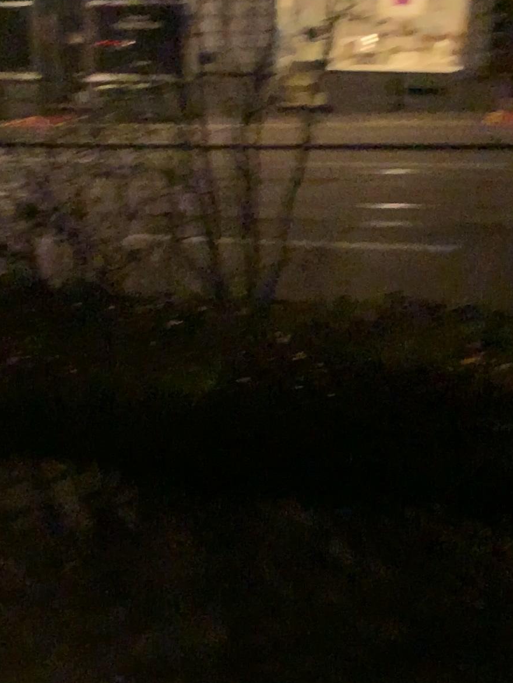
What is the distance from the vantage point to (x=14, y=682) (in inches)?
89.9

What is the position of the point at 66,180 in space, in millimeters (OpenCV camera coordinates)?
(-833, -707, 4076)

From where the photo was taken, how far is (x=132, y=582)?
9.07 ft

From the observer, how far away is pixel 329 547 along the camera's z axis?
2.97 m

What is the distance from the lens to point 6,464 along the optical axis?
3614 millimetres

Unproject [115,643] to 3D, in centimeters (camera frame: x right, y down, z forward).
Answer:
(-38, 82, 246)

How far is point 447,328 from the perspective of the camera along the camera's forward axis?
411cm

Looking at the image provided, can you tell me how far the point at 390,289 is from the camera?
428 centimetres

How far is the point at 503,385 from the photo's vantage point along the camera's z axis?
147 inches

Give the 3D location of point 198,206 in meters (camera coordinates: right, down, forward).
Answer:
(-0.26, -0.59, 4.08)

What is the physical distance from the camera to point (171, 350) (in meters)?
4.14

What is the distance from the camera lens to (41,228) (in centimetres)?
405
